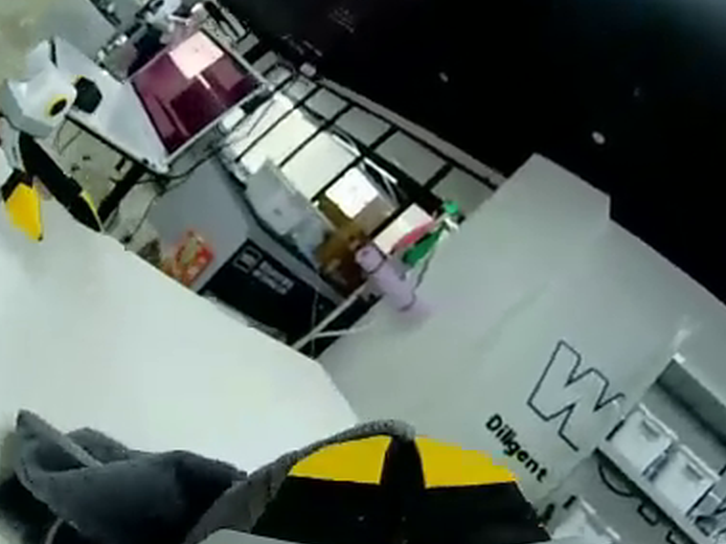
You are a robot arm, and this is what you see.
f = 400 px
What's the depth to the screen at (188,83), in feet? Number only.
2.3

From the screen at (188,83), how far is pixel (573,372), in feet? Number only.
8.2

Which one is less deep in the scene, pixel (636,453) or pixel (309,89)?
pixel (636,453)

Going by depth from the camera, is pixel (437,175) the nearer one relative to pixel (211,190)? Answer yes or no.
No.

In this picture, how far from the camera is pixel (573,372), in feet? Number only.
7.4

